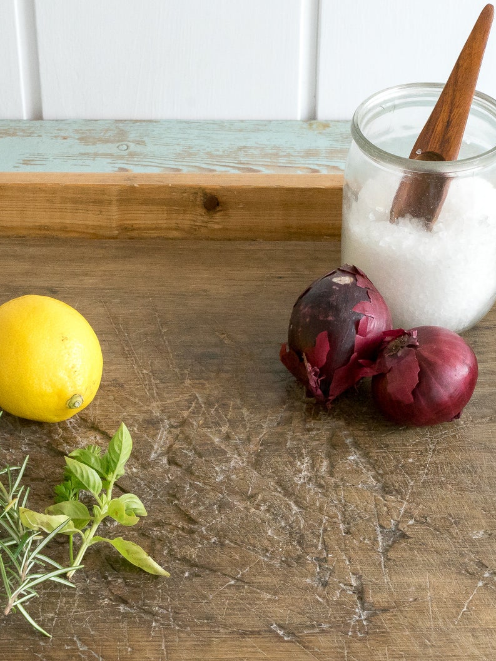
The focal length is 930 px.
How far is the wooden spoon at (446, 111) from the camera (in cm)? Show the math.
Edges: (492, 5), (412, 217)
Real size across the line of sight ≈ 15.8 cm
Size in the image = sqrt((492 - 412)^2 + (217 - 5)^2) = 227 px
Distance = focal length * real size / size in the image = 930 * 15.8 / 227 = 64.7 cm
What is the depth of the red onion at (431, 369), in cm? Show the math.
Edges: (372, 377), (477, 376)
Real size across the line of sight ≈ 7.0 cm
Size in the image = sqrt((477 - 372)^2 + (377 - 376)^2) = 105 px
Distance = focal length * real size / size in the image = 930 * 7.0 / 105 = 62.0 cm
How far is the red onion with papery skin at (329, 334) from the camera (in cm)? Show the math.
Edges: (289, 370), (381, 295)
Real size across the line of sight ≈ 8.1 cm
Size in the image = sqrt((381 - 289)^2 + (370 - 295)^2) = 119 px
Distance = focal length * real size / size in the image = 930 * 8.1 / 119 = 63.3 cm
